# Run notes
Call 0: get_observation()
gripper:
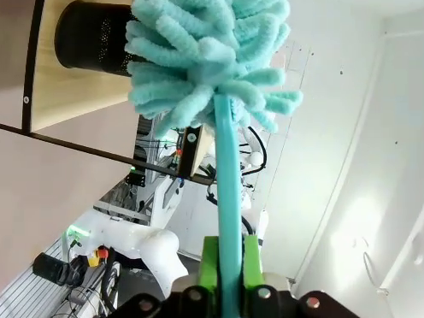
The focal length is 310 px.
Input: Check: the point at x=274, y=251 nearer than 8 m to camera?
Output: yes
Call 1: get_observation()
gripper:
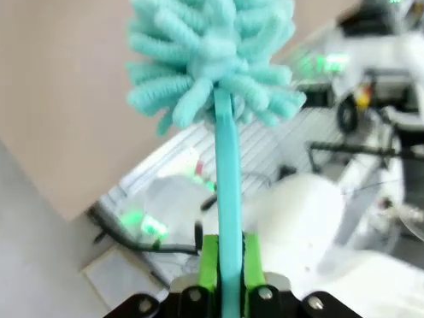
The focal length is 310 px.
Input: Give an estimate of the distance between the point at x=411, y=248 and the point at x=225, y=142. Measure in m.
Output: 2.01
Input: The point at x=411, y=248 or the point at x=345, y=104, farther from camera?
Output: point at x=411, y=248
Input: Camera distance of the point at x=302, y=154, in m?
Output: 1.02
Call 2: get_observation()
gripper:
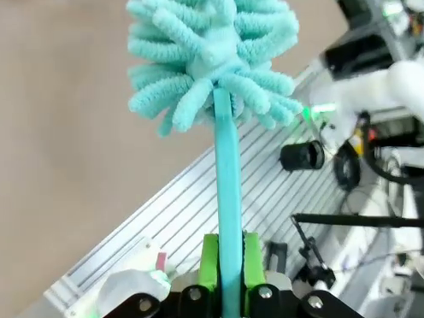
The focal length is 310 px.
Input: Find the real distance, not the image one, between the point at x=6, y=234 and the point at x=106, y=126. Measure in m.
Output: 0.22
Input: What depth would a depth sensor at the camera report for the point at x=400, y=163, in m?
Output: 1.11
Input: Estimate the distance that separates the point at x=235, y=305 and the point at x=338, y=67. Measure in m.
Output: 2.33
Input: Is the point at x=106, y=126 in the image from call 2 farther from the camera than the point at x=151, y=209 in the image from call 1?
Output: no
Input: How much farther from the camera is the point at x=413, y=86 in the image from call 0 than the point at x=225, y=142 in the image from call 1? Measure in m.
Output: 2.11
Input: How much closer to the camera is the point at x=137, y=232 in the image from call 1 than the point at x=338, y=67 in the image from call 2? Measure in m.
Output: 1.46
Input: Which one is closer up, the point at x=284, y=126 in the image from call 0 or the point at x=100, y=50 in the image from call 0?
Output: point at x=100, y=50 in the image from call 0
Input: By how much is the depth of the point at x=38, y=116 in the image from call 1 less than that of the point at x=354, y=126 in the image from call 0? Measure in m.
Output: 2.93
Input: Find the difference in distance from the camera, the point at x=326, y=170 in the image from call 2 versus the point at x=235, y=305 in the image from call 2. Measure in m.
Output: 0.87
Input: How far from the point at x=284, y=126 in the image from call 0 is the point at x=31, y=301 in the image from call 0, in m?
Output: 3.17
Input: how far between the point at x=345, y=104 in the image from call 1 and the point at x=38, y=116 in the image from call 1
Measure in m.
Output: 1.09
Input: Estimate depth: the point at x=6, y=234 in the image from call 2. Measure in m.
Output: 0.35
